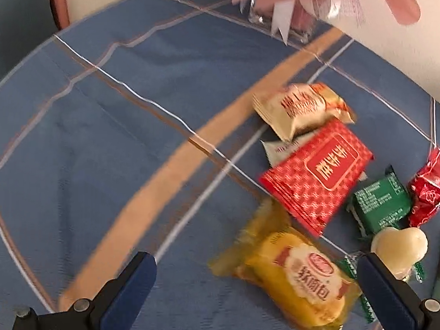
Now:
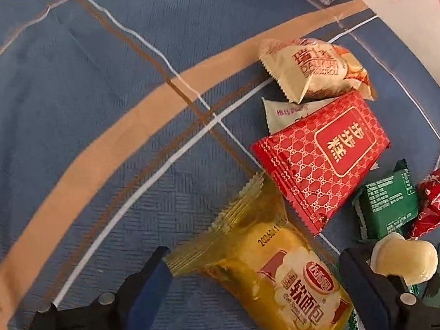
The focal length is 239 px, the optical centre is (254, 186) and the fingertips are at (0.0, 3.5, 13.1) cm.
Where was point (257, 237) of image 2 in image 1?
[269, 239]
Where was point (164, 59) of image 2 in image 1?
[181, 122]
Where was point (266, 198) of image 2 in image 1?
[274, 215]
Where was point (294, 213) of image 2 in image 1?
[297, 222]
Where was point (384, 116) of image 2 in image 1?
[368, 132]
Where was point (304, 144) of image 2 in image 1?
[297, 171]
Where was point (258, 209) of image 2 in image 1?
[269, 223]
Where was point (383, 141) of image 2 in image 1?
[366, 155]
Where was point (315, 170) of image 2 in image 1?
[309, 188]
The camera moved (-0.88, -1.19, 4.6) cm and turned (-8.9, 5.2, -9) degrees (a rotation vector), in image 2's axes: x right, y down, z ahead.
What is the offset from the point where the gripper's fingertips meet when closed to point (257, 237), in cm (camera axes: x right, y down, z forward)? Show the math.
In image 1: (269, 239)
Lens distortion: small
Corrected for the turn = (269, 239) rotated by (8.9, -5.2, 9) degrees = (242, 201)
Parallax in y = 201 − 237 = -36 px
Pixels from centre = 201 − 186 = 15 px
Depth = (focal length × move down − pixels from centre × move ahead) ÷ parallax = (239 × (-1.19) − 15 × 4.6) ÷ (-36) = (-284.41 − 69) ÷ (-36) = -353.41 ÷ (-36) = 9.8 cm
Right of the camera = (x − centre x) × depth ÷ focal length = (257 − 254) × 9.8 ÷ 239 = 0.1 cm
Down from the camera = (y − centre y) × depth ÷ focal length = (237 − 186) × 9.8 ÷ 239 = 2.1 cm
Offset = (right, down, depth) − fingertips = (0.1, 2.1, 9.8) − (0.0, 3.5, 13.1) = (0.1, -1.4, -3.3) cm
Between the fingers? no
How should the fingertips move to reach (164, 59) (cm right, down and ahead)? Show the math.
In image 1: (181, 122)
Lens distortion: too large to triangulate
Depth ≈ 14.9 cm
Right of the camera ≈ -6.7 cm
Down from the camera ≈ -9.4 cm
Offset = (right, down, depth) − fingertips = (-6.7, -9.4, 14.9) − (0.0, 3.5, 13.1) = (-6.7, -12.9, 1.8) cm
Between the fingers? no
